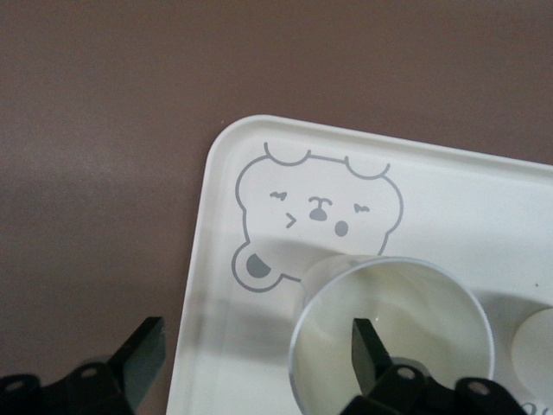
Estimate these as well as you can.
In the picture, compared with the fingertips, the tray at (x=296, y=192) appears higher.
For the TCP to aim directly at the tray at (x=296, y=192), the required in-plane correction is 21 millimetres to the right and 70 millimetres up.
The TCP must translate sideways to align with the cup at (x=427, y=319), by 92 millimetres to the right.
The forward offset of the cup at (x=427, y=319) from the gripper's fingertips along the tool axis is 21 millimetres.
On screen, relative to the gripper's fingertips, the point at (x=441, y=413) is lower.
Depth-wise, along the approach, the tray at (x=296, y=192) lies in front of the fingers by 45 millimetres.
